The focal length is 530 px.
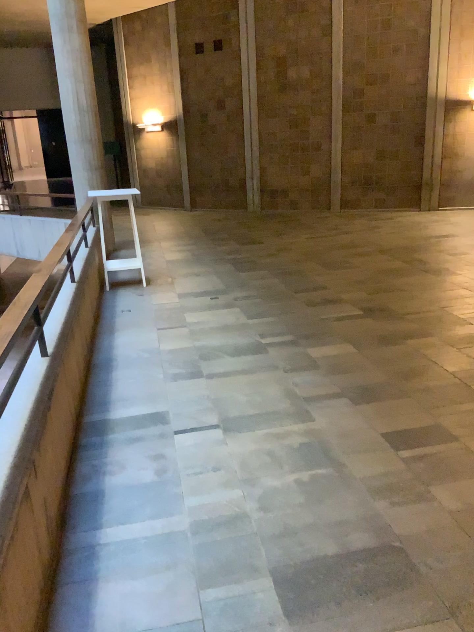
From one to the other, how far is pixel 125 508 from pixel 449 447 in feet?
5.95

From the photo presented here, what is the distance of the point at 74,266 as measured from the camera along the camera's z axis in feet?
16.2

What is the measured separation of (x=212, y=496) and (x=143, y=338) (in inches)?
93.0

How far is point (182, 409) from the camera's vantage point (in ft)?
11.7

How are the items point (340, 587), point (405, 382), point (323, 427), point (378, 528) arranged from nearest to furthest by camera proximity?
point (340, 587) → point (378, 528) → point (323, 427) → point (405, 382)

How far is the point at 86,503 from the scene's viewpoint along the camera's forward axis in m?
2.65

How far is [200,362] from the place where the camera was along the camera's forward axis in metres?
4.27

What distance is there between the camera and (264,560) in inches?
88.7

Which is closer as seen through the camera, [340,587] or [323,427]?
[340,587]

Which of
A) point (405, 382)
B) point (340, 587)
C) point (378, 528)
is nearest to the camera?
point (340, 587)

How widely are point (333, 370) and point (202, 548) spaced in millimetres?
1983

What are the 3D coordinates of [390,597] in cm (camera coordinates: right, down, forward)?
(60, 112, 204)

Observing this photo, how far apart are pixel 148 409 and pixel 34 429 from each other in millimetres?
1209

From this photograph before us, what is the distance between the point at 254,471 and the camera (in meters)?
2.86

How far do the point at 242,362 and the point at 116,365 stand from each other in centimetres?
103

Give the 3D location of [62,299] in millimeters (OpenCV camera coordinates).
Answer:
(-1328, -79, 4008)

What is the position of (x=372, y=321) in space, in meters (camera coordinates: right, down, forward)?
(1.29, 0.11, 4.95)

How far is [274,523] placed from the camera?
247 centimetres

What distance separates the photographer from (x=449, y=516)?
245 centimetres

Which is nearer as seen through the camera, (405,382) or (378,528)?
(378,528)

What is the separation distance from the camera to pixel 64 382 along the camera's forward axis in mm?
3115

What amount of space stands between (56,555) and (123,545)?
285 millimetres
